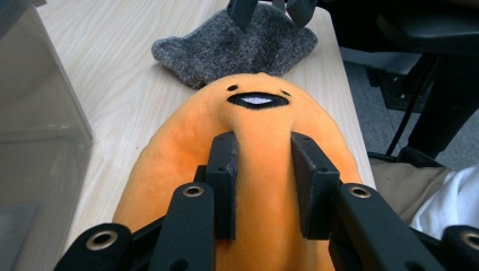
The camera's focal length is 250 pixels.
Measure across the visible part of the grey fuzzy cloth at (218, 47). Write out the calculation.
Real span ≈ 19.0 cm
Edge pixels: (155, 57), (313, 33)
Span in pixels = sqrt((313 - 155)^2 + (57 - 33)^2) = 160 px
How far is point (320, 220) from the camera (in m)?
0.076
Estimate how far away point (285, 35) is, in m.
0.280
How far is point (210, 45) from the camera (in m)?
0.281
